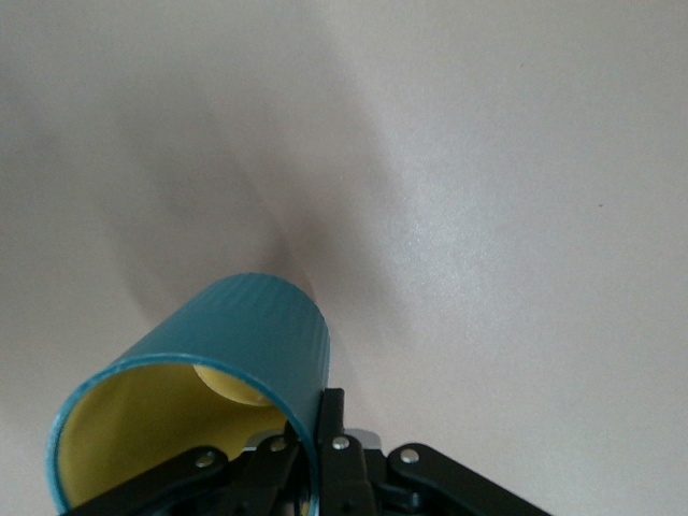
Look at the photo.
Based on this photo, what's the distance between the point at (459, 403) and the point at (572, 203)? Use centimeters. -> 12.8
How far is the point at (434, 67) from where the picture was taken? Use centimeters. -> 20.6
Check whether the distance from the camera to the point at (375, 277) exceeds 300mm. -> No.
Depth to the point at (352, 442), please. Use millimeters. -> 118
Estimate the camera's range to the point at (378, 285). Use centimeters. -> 23.0
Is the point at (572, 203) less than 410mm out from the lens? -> Yes.
